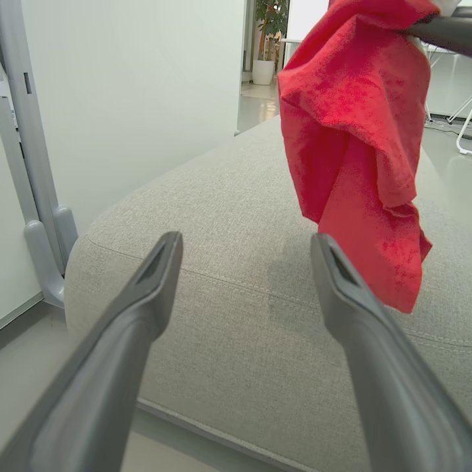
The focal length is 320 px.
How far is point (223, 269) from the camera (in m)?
0.353
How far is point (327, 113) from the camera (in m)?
0.201
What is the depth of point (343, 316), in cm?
8.0
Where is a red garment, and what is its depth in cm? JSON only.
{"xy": [354, 76], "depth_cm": 20.0}
